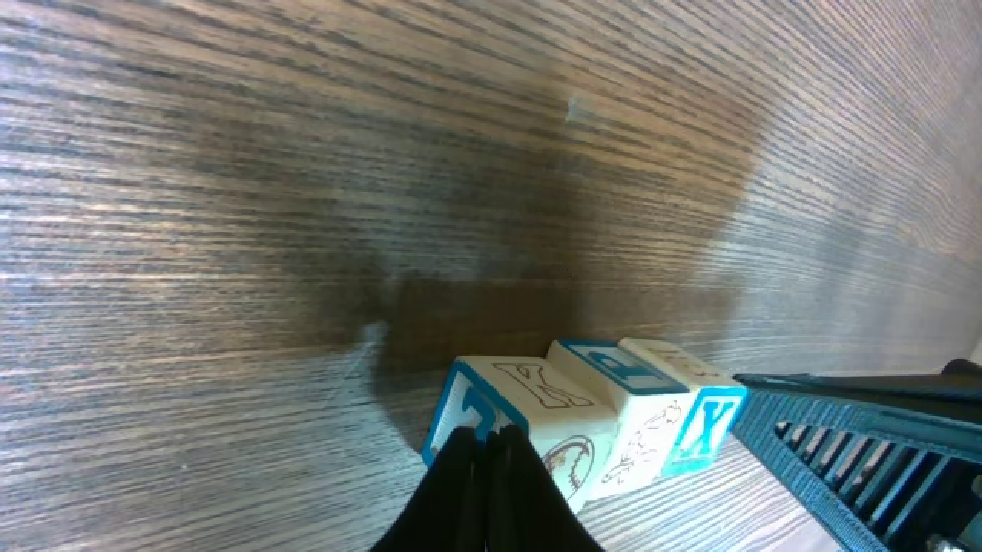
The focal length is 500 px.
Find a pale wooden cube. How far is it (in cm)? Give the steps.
Location: (507, 390)
Opposite edges: (442, 397), (609, 451)
Apparent span = √((609 - 442)² + (451 - 397)²) = 176 px
Real span ≈ 4.1 cm
Distance = focal length · real span / apparent span = 500 · 4.1 / 176 = 11.6 cm
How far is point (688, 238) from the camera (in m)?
0.159
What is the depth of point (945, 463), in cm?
13.7
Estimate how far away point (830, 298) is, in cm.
25.9
